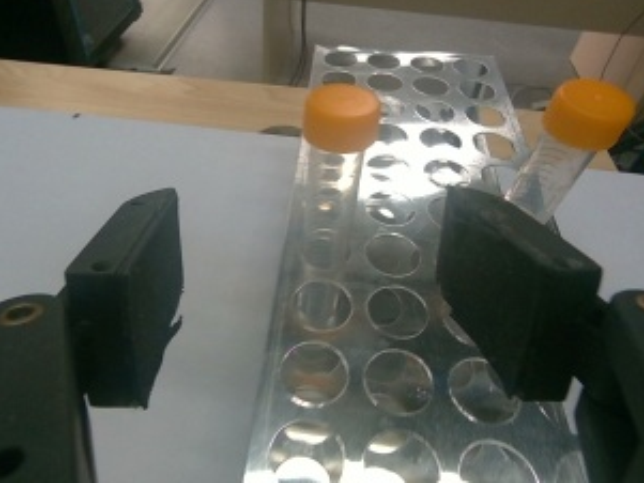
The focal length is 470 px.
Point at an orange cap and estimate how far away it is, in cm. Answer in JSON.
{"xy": [343, 105], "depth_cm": 12.4}
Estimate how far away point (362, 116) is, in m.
0.12
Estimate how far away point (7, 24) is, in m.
1.26
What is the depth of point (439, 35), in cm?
197.4
